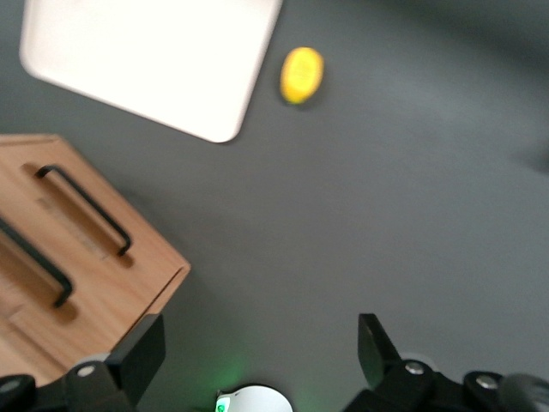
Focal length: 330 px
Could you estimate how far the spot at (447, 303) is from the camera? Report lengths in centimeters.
63.2 cm
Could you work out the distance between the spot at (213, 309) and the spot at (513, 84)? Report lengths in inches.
26.1 in
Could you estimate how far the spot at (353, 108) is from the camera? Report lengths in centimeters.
54.9 cm
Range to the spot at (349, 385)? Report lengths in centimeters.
69.4 cm
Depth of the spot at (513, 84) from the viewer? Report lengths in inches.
20.7 in
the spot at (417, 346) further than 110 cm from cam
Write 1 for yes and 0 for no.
0
